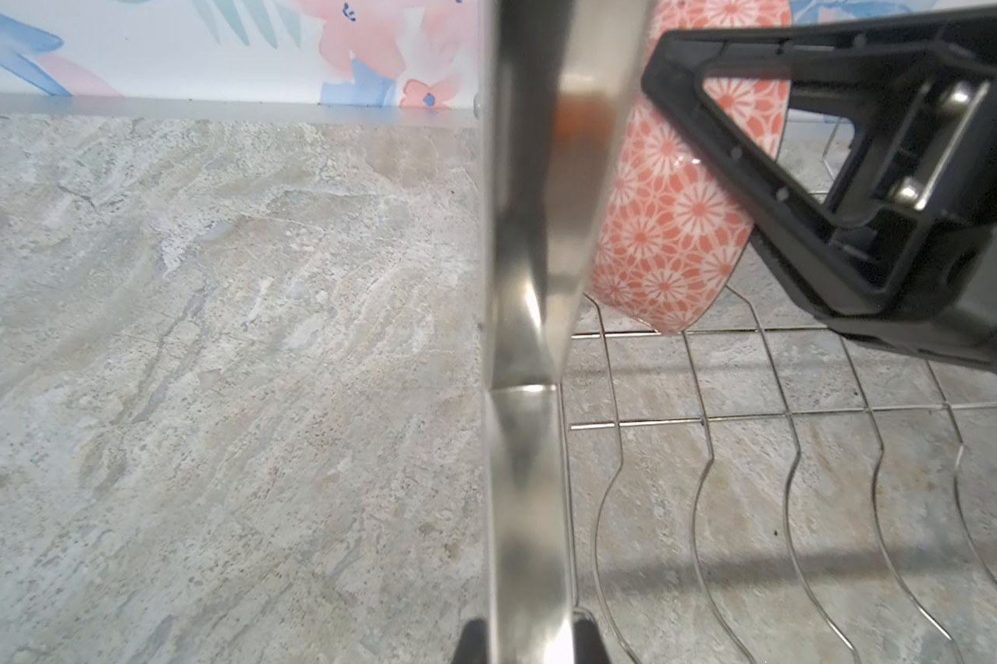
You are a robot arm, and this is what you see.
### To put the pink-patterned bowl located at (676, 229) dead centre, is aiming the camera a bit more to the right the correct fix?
Yes.

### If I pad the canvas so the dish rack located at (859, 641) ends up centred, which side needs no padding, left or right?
Left.

